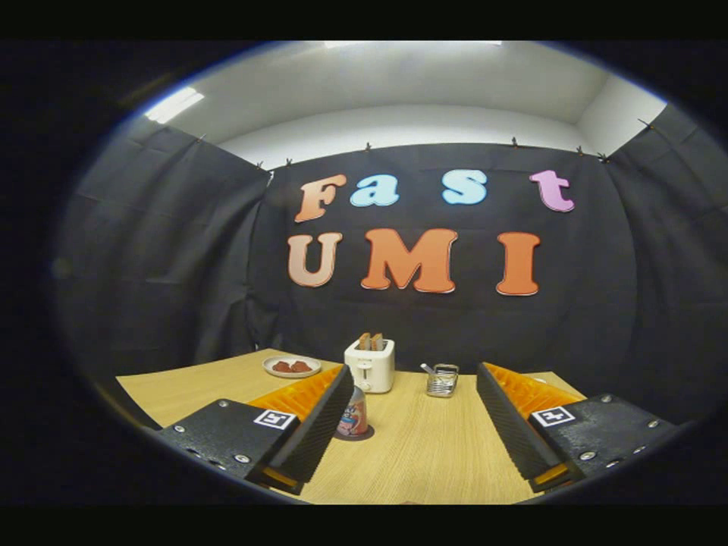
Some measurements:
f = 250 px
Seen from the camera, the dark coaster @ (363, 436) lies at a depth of 40.7 cm.
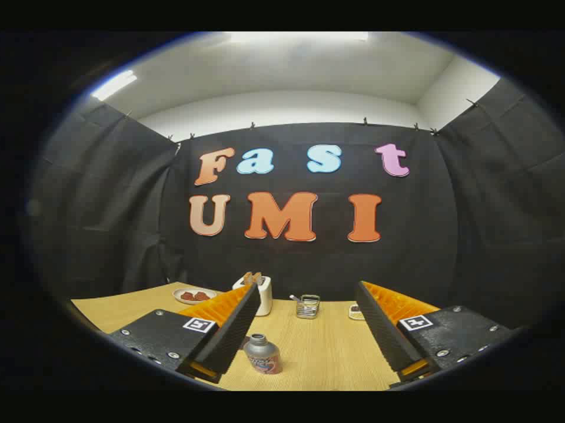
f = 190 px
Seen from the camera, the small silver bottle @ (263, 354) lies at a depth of 27.3 cm.
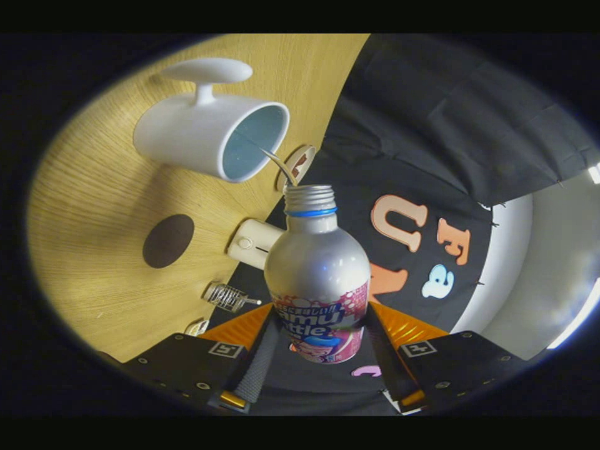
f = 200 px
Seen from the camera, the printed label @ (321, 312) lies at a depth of 10.4 cm.
